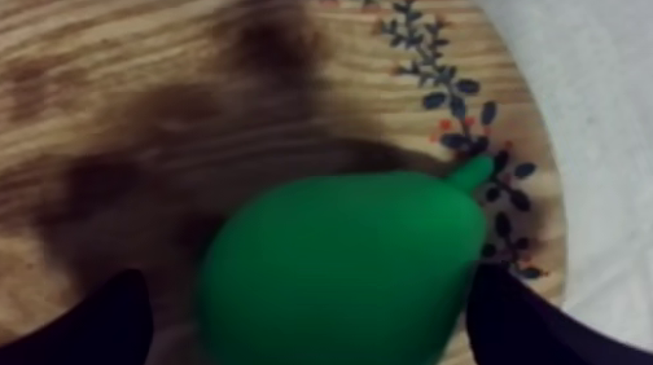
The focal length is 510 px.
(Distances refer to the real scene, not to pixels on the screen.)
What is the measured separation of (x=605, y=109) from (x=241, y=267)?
135mm

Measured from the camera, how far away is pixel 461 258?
0.383 feet

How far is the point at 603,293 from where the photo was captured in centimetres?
17.5

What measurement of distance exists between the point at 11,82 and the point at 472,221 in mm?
141

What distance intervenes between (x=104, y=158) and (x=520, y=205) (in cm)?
13.0

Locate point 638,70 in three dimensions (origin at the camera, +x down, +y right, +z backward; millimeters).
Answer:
(-41, 114, -156)

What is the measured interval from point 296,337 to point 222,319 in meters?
0.018

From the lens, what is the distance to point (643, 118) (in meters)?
0.160

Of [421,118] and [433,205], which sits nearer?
[433,205]

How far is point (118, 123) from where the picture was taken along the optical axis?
0.140 metres

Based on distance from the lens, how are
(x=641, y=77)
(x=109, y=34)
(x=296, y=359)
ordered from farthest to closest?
(x=641, y=77) > (x=109, y=34) > (x=296, y=359)

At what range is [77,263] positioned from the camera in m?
0.148

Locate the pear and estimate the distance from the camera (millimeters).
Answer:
(333, 299), 103 millimeters

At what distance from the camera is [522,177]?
15.0 centimetres

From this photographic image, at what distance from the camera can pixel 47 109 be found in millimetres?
136

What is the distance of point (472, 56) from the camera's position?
0.462 feet

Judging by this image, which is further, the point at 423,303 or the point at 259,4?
the point at 259,4

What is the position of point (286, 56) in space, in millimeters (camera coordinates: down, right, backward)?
(-36, -11, -139)
